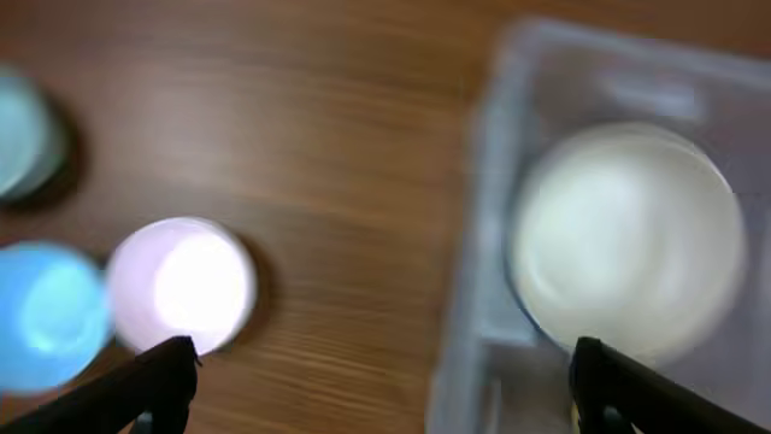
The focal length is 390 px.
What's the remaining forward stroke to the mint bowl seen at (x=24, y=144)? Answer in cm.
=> 28.1
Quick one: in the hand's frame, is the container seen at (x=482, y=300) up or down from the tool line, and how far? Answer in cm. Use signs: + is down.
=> 18.0
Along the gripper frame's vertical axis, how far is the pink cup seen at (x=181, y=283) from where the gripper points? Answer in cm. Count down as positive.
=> 14.8
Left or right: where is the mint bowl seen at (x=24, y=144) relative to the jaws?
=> left
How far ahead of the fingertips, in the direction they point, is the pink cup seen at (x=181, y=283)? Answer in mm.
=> 235
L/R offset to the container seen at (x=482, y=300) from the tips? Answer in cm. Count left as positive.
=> -9.8
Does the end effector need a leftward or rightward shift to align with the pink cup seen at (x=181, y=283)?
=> left
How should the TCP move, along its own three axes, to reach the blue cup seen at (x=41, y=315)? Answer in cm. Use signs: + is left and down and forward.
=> 32.3, 16.9, 21.3
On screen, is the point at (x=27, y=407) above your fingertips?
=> no
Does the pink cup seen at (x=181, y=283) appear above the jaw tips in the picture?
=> yes
